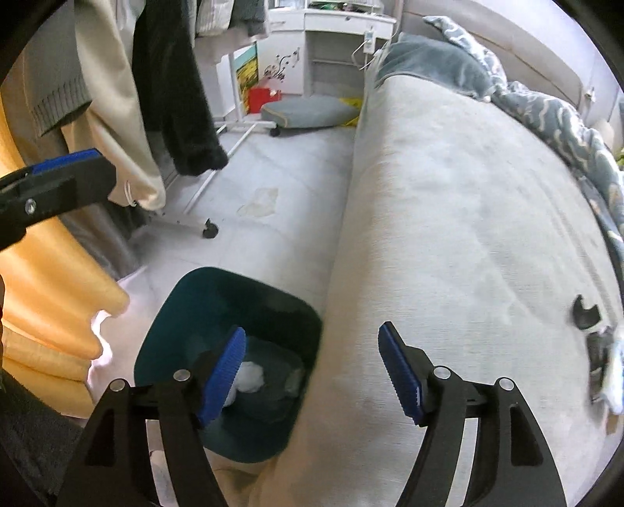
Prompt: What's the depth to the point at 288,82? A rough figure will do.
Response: 117 centimeters.

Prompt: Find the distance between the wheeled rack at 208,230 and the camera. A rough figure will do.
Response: 67 centimeters.

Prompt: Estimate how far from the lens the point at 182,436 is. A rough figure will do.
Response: 4 centimeters.

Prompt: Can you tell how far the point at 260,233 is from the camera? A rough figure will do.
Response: 71 centimeters.

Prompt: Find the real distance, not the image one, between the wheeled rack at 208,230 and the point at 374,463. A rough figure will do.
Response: 70 centimeters.

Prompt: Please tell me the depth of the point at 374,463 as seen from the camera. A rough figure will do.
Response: 9 centimeters.

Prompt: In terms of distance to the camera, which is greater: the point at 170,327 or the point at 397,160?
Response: The point at 170,327.

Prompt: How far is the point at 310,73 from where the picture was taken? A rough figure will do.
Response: 120 centimeters.

